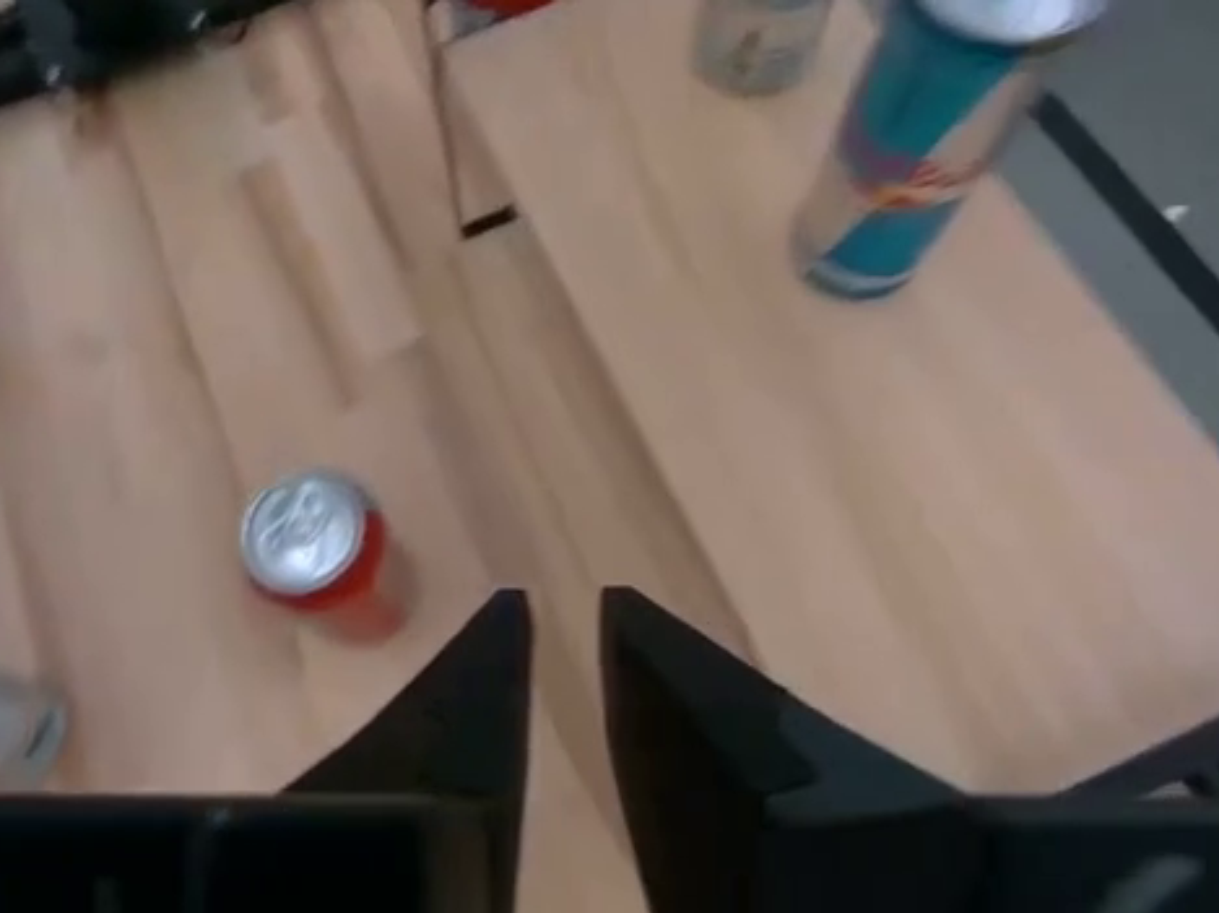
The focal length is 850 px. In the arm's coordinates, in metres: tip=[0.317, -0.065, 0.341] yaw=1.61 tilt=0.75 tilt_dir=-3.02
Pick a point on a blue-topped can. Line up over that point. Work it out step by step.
Blue-topped can: at (916, 141)
Where the gripper would land: (567, 771)
Error right in the picture ~ 0.115 m
Error up in the picture ~ 0.175 m
Picture right, in the arm's axes = (cos(yaw), sin(yaw)) = (cos(1.61), sin(1.61)) = (-0.039, 0.999)
Picture up, in the arm's axes = (-sin(yaw), cos(yaw)) = (-0.999, -0.039)
Move = error right * picture right + error up * picture up = 0.115 * (-0.039, 0.999) + 0.175 * (-0.999, -0.039) = (-0.179, 0.108) m
Target = tip + move = (0.317, -0.065) + (-0.179, 0.108) = (0.138, 0.043) m
Distance to move = sqrt((-0.179)**2 + 0.108**2) = 0.209 m
Lined up to begin with (within 0.02 m)? 0.209 >= 0.02, so no
